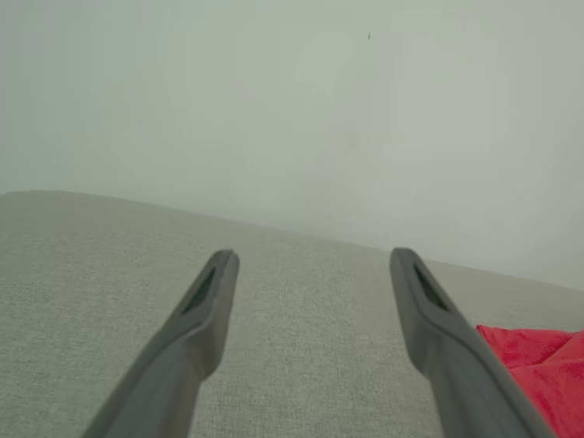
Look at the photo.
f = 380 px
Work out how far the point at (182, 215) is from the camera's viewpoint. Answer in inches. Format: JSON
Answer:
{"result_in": 17.2}
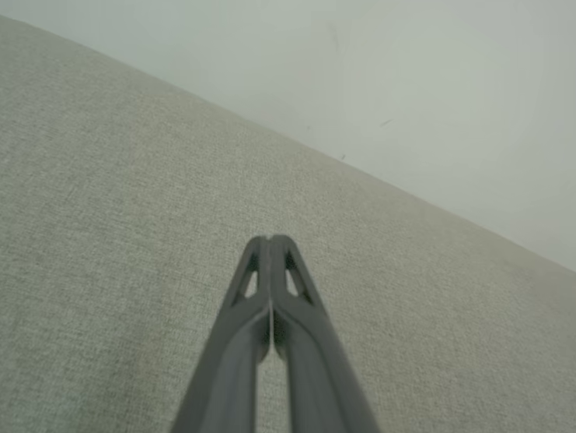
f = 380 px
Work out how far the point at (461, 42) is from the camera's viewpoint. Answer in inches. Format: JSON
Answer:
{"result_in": 24.9}
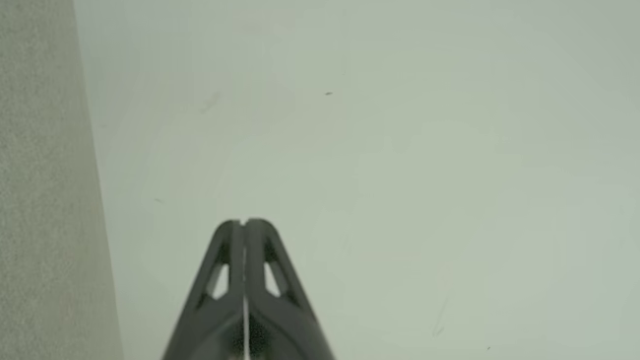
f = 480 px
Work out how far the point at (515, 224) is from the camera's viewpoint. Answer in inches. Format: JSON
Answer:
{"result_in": 33.6}
